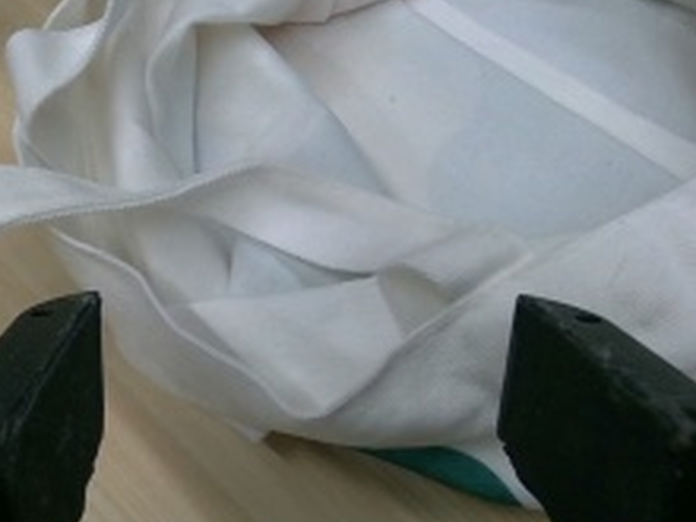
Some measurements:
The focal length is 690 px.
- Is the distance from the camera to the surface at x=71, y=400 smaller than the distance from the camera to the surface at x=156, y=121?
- Yes.
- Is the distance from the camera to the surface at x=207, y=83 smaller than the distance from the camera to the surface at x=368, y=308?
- No.
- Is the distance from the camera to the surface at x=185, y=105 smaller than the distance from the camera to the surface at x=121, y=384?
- No.
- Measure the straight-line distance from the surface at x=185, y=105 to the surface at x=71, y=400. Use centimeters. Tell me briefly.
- ~15.7 cm
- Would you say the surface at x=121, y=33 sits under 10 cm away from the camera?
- No.
